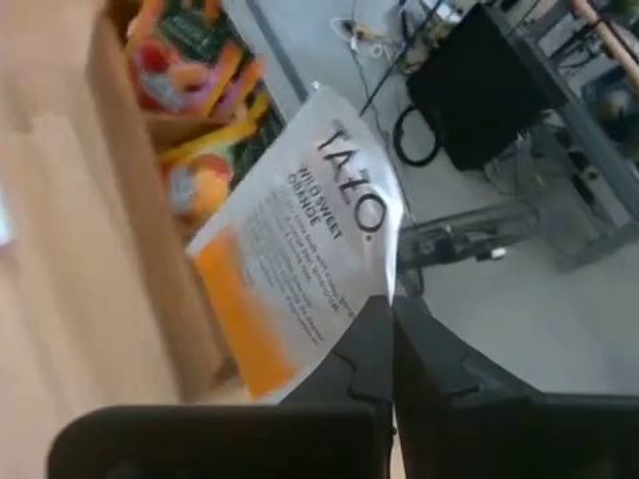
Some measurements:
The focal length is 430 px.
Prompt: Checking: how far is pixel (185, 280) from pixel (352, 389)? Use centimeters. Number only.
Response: 17.1

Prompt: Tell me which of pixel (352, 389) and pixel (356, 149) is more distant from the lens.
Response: pixel (356, 149)

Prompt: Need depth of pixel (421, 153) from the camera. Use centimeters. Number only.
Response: 203.3

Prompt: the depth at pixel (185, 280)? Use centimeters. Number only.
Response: 21.7

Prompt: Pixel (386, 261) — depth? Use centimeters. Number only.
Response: 10.7

